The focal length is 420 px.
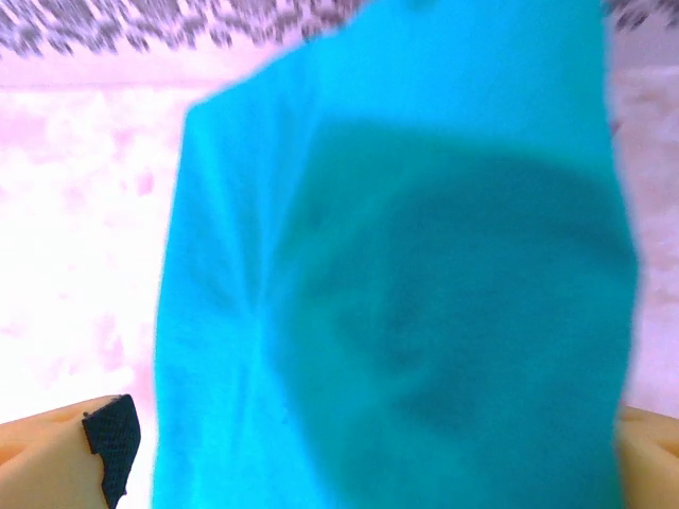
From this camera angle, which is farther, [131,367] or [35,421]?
[131,367]

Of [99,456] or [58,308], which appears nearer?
[99,456]

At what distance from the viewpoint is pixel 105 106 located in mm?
316

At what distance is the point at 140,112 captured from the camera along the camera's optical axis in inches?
12.18

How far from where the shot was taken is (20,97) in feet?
1.089

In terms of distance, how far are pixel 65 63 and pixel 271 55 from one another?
156 mm

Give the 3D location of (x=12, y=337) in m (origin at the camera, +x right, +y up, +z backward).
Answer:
(-0.221, -0.053, -0.278)

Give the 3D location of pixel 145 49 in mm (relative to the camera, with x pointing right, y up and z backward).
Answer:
(-131, 142, -279)

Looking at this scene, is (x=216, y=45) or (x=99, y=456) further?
(x=216, y=45)

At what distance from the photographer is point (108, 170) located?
11.85 inches

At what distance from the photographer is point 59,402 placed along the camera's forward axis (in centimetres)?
26.1

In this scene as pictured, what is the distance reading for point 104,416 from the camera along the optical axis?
0.083 meters

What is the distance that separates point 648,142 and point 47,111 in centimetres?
42.5

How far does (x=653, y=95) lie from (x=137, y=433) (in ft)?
1.054

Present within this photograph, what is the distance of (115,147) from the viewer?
1.001ft

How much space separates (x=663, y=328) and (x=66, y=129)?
41.7 centimetres

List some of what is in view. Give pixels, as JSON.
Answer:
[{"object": "teal shirt", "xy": [403, 266]}]

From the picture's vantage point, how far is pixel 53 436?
0.235 feet
